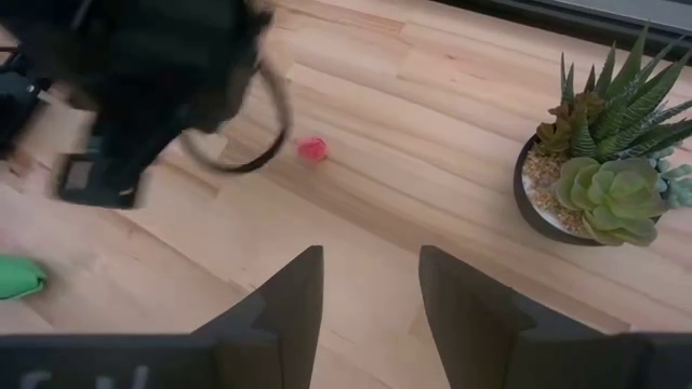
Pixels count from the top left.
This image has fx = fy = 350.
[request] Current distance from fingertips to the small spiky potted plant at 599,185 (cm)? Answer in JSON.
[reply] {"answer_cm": 21.3}
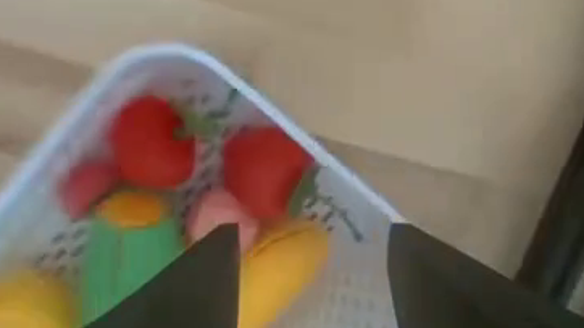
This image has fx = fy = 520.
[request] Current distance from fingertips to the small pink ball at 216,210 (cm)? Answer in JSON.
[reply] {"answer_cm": 13.3}
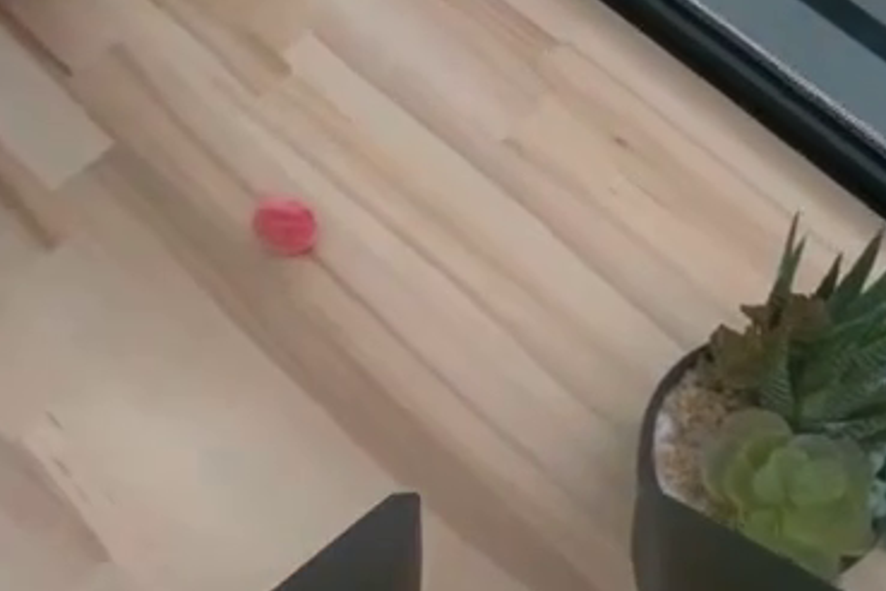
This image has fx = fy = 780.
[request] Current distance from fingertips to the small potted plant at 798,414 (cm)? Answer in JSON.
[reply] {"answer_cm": 21.1}
